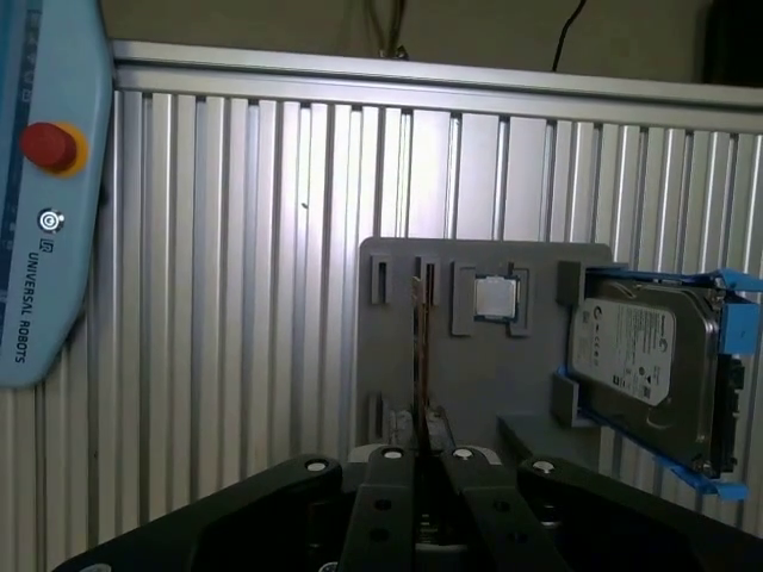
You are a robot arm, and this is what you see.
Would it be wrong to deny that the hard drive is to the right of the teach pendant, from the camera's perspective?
Yes.
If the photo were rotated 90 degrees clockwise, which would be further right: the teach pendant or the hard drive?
The teach pendant.
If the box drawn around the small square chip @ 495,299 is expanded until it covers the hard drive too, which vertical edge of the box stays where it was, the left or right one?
Left.
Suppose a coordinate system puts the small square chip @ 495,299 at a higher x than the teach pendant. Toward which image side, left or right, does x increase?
Right.
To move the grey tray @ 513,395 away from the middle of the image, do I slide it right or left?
Right.
